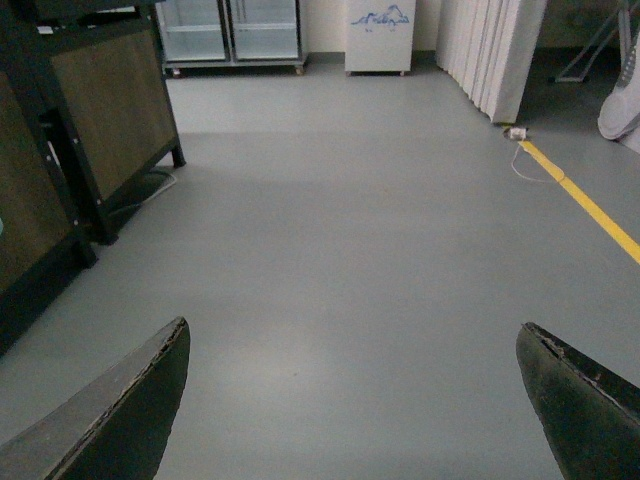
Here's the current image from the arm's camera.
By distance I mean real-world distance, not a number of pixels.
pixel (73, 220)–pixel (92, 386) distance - 1.281 m
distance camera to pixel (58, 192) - 1.102 m
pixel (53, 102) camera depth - 1.068 m
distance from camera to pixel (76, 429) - 0.063 m
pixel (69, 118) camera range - 1.121 m
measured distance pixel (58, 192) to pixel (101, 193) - 0.156 m
